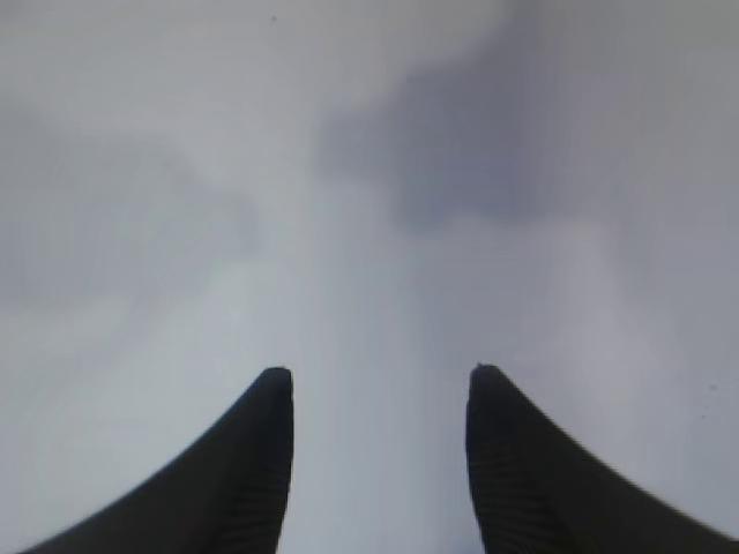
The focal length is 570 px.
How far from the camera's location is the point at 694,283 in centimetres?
24.8

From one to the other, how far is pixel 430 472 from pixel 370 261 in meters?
0.10

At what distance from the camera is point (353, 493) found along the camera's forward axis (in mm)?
245

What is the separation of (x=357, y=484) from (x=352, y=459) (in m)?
0.01

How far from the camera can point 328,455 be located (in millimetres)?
243

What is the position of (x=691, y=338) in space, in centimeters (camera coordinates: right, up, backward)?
(14.0, -3.5, -25.0)

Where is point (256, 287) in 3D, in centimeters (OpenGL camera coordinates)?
(-4.7, -1.2, -23.5)

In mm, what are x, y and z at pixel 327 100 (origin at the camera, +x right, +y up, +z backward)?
(-17, 64, -230)

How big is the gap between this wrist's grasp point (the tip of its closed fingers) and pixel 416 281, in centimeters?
12.2

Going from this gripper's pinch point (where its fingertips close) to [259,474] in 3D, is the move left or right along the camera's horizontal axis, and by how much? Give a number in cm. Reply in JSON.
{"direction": "left", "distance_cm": 2.0}

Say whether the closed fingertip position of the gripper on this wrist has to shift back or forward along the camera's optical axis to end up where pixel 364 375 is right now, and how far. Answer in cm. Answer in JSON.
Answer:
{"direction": "forward", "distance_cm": 12.1}

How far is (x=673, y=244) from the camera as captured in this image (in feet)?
0.81

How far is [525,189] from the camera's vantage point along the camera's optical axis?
0.783 ft

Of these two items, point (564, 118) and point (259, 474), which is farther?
point (564, 118)

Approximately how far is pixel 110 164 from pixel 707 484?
29.1 cm

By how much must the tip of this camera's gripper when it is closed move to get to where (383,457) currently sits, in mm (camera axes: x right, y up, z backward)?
(4, -54, -125)

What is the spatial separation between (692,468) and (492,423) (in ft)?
0.69

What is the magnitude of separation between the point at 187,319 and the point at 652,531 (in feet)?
0.66

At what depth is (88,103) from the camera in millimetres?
224

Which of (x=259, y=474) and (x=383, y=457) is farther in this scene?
(x=383, y=457)

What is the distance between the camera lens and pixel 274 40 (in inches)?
8.92

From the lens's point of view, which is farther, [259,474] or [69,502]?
[69,502]

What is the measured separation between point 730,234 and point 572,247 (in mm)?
70

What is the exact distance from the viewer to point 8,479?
0.23m

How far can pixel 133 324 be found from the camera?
233 mm
